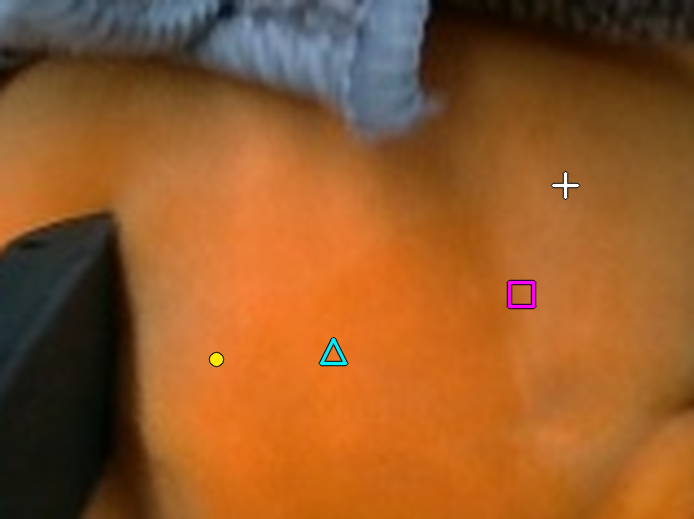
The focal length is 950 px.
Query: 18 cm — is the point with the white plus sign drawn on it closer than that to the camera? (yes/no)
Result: Yes
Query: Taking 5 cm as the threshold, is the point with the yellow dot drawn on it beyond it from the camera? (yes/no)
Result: Yes
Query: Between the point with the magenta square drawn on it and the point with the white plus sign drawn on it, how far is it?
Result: About 1.2 cm apart.
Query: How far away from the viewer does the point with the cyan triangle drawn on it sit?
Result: The camera is 9.0 cm from the point with the cyan triangle drawn on it.
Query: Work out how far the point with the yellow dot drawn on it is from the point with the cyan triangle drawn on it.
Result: approx 1.4 cm
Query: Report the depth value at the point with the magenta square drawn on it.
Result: Its depth is about 9.4 cm.
